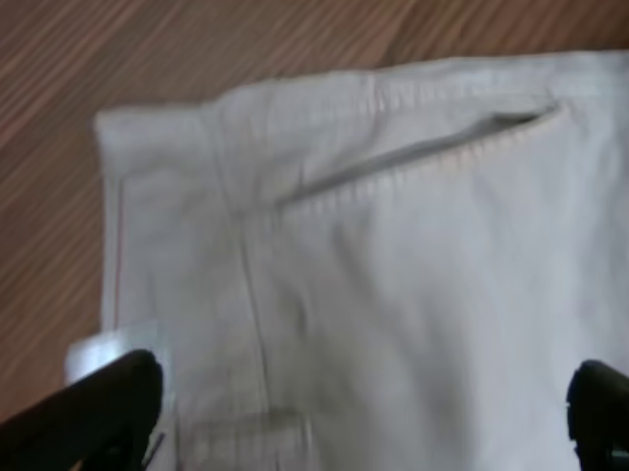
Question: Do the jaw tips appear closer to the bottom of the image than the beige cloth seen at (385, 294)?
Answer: Yes.

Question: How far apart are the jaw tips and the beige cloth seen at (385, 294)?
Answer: About 11.3 cm.

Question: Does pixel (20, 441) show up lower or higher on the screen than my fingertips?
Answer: Lower.

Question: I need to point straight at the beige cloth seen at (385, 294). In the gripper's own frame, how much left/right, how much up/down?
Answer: 0.8 cm right / 5.3 cm down.

